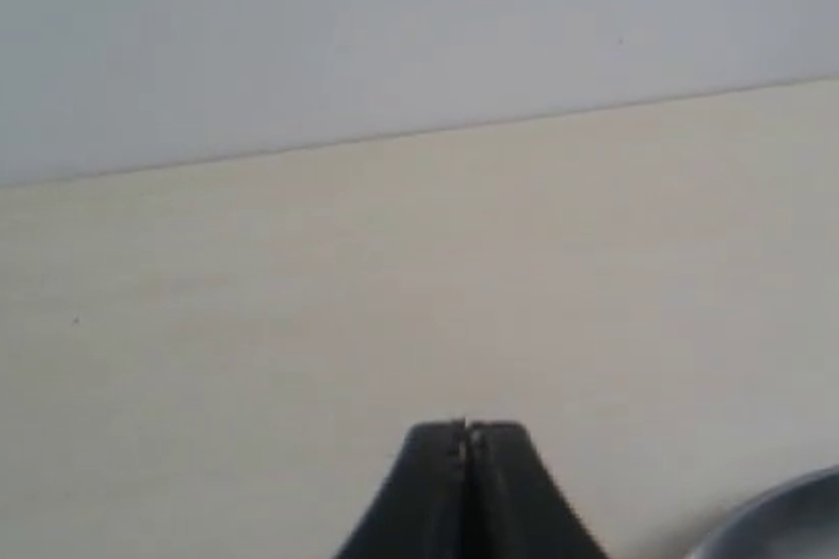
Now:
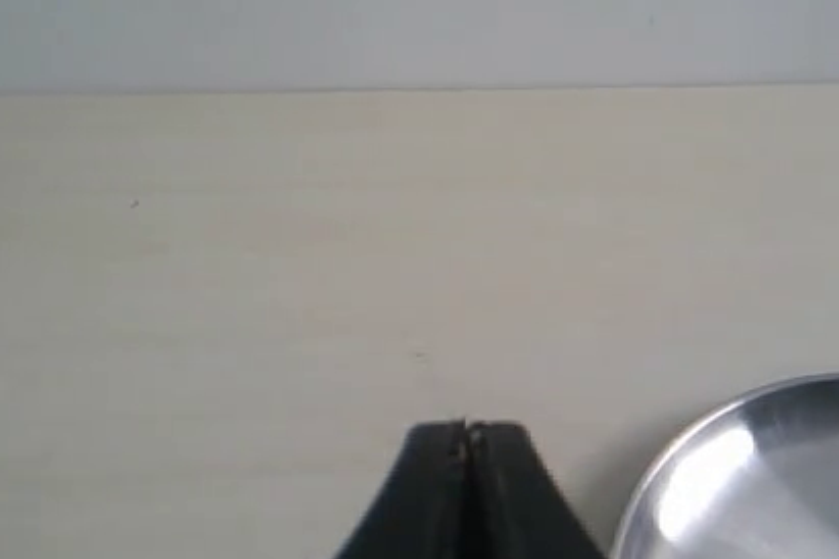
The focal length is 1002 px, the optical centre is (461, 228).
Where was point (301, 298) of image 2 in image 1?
[260, 422]
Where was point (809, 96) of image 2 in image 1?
[800, 99]
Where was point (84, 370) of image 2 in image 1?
[27, 542]
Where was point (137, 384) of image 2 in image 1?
[85, 555]
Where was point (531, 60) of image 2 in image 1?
[495, 94]
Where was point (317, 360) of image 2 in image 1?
[280, 500]
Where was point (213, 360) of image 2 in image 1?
[167, 513]
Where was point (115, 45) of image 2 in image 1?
[42, 133]
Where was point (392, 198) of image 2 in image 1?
[355, 281]
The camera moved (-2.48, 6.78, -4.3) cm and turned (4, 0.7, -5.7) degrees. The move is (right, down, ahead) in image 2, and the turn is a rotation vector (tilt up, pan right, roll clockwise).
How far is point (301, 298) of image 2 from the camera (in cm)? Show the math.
Same point in image 1: (260, 422)
Lens distortion: small
Corrected for the turn = (260, 422) rotated by (-4, -0.7, 5.7) degrees = (222, 474)
Disparity in y = 474 - 298 = 176 px
Pixels from centre = 474 - 228 = 246 px
Depth = (focal length · move down - pixels from centre · move ahead) / disparity = (1002 · 6.78 - 246 · (-4.3)) / 176 = (6793.56 - (-1057.8)) / 176 = 7851.36 / 176 = 44.6 cm
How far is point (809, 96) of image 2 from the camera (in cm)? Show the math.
Same point in image 1: (800, 99)
Lens distortion: small
Corrected for the turn = (800, 99) rotated by (-4, -0.7, 5.7) degrees = (792, 203)
Disparity in y = 203 - 96 = 107 px
Pixels from centre = 203 - 228 = -25 px
Depth = (focal length · move down - pixels from centre · move ahead) / disparity = (1002 · 6.78 - (-25) · (-4.3)) / 107 = (6793.56 - 107.5) / 107 = 6686.06 / 107 = 62.5 cm
